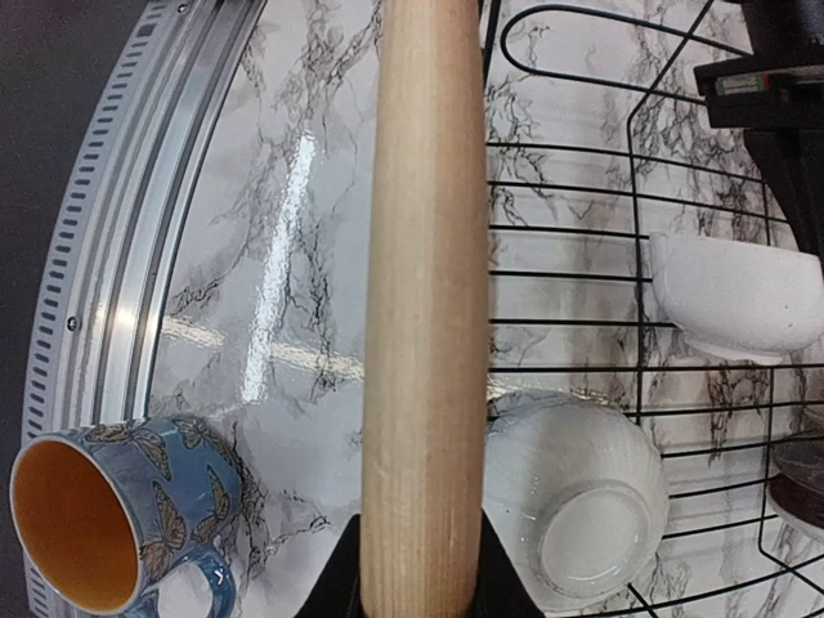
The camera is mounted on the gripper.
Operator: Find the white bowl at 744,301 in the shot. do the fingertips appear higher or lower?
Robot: Lower.
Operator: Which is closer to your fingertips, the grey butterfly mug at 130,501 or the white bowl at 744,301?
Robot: The grey butterfly mug.
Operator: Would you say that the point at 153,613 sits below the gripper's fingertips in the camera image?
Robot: Yes.
